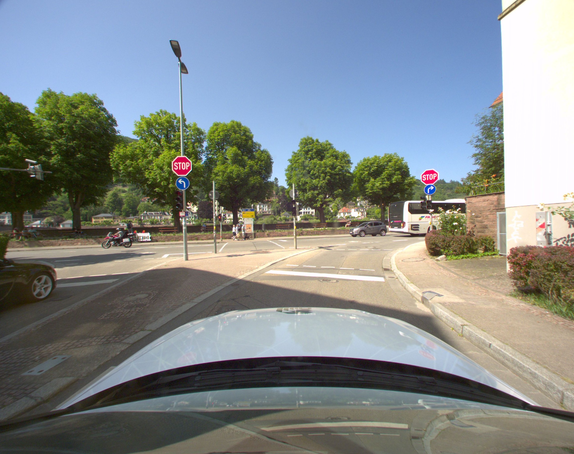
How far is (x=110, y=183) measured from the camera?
28.7 metres

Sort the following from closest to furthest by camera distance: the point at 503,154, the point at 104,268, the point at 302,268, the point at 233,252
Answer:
the point at 503,154 → the point at 302,268 → the point at 104,268 → the point at 233,252

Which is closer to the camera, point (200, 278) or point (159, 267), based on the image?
point (200, 278)

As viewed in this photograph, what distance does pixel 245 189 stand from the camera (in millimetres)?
27535

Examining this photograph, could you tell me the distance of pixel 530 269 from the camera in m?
3.63

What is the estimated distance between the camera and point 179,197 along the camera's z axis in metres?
26.7

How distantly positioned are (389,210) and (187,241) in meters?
22.1

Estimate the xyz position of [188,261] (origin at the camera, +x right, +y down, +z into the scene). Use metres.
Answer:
(-4.57, 1.58, 9.54)

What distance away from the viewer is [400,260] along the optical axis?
9.10 metres

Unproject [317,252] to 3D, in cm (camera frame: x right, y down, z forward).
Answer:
(149, 147, 1213)

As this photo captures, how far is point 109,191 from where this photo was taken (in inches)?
1203

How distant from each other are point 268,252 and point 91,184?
26606 millimetres

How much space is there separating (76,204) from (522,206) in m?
38.0

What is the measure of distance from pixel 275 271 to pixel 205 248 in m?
10.1

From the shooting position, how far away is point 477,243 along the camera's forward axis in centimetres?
837

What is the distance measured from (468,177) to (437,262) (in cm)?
763

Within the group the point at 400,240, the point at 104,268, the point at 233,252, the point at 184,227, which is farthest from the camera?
the point at 184,227

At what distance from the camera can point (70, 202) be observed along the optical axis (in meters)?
25.8

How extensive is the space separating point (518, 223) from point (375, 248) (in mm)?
8508

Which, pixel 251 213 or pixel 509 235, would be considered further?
pixel 251 213

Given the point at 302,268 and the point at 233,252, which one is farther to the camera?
the point at 233,252

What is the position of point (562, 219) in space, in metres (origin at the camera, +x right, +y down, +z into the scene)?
(5.77, -0.12, 4.57)

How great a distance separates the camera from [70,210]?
2572 cm
